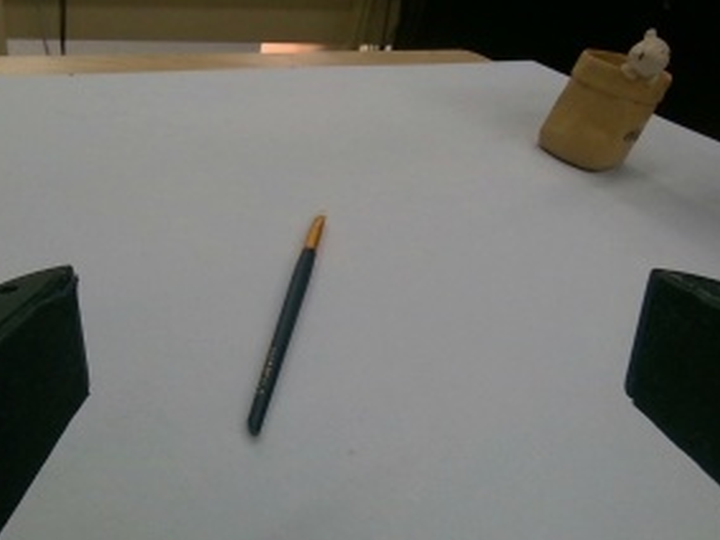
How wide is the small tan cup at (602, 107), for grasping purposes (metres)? 0.066 m
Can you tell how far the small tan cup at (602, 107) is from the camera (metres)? 0.415 m
